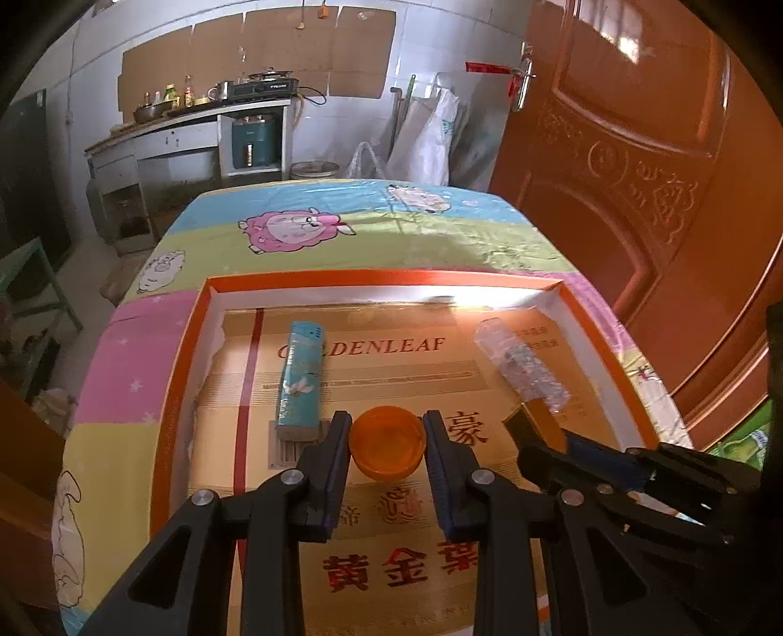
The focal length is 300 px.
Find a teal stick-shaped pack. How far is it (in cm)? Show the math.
Position in the image: (300, 385)
Edge pixels: (281, 380), (320, 382)
Apparent size = sqrt((320 - 281)^2 + (382 - 380)^2) = 39 px
Physical size ≈ 2.1 cm
Depth = focal length * physical size / apparent size = 300 * 2.1 / 39 = 16.2 cm
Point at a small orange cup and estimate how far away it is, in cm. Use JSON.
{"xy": [387, 438], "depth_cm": 11.5}
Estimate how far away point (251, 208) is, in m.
0.336
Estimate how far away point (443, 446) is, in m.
0.095
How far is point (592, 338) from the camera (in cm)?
20.9
